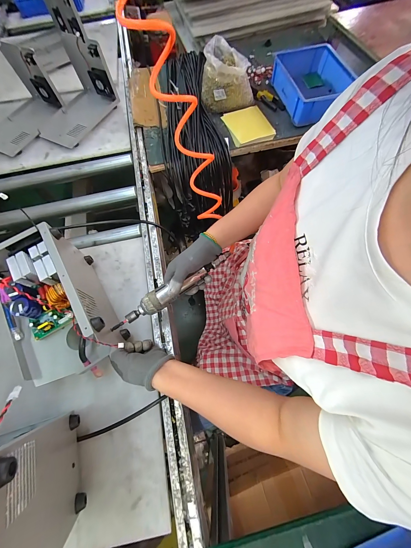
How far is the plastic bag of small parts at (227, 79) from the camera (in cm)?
74.6
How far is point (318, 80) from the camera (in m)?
0.719
